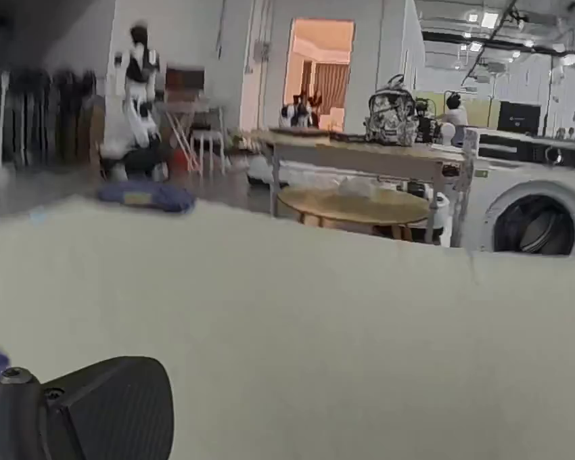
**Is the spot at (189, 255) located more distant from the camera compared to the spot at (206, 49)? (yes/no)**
No

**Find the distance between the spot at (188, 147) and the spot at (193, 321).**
4.30 m or so.

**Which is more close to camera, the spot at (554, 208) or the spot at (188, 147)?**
The spot at (554, 208) is in front.

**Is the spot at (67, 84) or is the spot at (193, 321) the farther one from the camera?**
I think the spot at (67, 84).

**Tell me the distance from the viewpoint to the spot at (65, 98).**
It's roughly 4.02 m from the lens.

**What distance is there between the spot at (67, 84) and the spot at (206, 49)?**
2.68 m or so.

